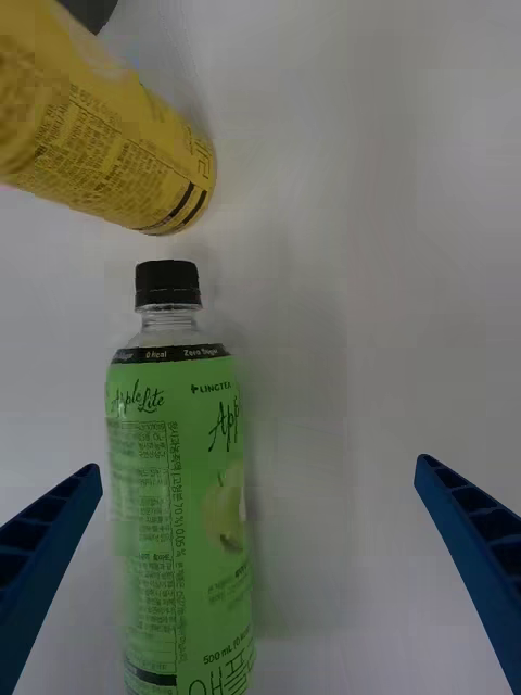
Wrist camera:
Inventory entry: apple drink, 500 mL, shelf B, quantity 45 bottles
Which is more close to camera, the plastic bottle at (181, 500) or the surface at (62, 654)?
the plastic bottle at (181, 500)
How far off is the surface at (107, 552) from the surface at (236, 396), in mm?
150 millimeters
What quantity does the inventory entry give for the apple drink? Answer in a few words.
45 bottles
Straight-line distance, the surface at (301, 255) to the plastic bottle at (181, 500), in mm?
129 millimeters
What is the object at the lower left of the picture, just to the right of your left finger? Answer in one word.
Bottle
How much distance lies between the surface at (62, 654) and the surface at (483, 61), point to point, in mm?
414 millimeters
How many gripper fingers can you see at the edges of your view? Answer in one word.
Two
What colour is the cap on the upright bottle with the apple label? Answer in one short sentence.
The cap is black.
